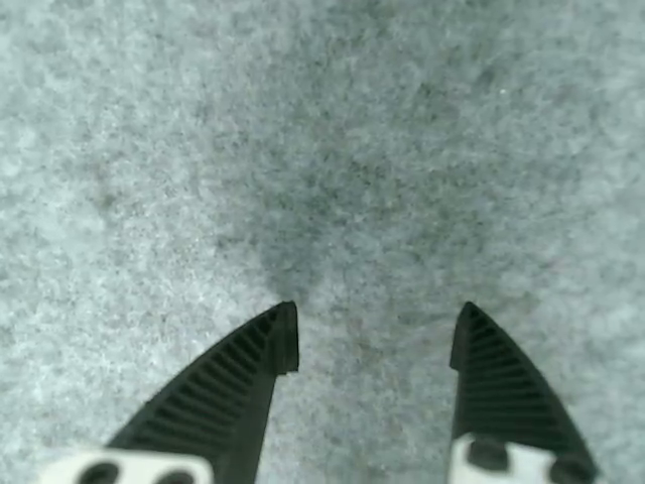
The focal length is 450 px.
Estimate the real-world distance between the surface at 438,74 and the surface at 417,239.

About 4.2 centimeters

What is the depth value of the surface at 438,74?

About 11.1 centimeters

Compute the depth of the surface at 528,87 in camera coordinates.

About 11.2 centimeters

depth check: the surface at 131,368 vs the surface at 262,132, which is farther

The surface at 131,368

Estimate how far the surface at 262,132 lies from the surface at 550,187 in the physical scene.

About 7.6 centimeters

